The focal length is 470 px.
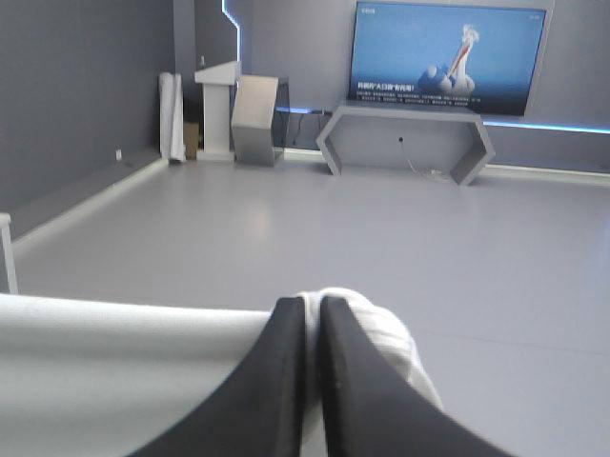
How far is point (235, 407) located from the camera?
2.84 inches

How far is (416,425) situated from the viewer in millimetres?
67

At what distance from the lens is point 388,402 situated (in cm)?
7.4

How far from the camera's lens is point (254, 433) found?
0.211 feet

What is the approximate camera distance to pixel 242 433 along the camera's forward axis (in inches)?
2.53
